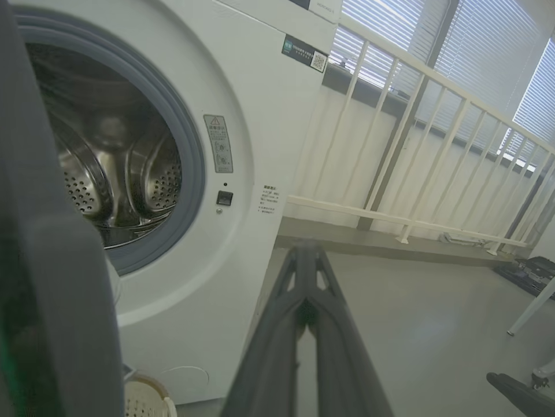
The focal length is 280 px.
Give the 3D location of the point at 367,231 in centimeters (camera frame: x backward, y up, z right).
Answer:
(-162.7, -13.7, 52.8)

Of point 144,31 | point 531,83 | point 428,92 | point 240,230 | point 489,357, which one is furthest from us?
point 531,83

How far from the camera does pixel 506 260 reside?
5.812 feet

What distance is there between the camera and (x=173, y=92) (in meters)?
0.362

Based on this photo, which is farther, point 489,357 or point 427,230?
point 427,230

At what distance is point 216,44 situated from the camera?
0.347 metres

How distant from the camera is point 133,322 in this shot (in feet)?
1.531

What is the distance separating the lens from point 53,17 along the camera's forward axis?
29.0cm

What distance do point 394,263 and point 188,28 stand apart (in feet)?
4.718

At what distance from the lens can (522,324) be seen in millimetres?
1041

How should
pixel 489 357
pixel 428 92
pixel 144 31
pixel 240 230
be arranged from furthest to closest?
1. pixel 428 92
2. pixel 489 357
3. pixel 240 230
4. pixel 144 31

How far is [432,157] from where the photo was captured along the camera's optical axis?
4.740 ft

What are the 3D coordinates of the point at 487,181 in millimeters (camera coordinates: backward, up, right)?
(-1591, 161, 1272)

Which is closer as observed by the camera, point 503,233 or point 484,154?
point 484,154

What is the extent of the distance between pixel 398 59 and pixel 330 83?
0.318 m

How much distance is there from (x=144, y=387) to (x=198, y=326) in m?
0.125

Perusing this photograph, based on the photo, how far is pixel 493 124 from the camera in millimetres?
1444

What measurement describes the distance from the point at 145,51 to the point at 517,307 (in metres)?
1.839

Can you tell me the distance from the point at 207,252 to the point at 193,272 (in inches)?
1.57

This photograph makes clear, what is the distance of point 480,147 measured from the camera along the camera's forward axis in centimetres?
148.6

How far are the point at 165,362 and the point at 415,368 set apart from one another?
710 millimetres

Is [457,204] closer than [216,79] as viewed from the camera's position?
No

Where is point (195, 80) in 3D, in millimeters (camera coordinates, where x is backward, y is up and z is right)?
(-360, 156, -100)
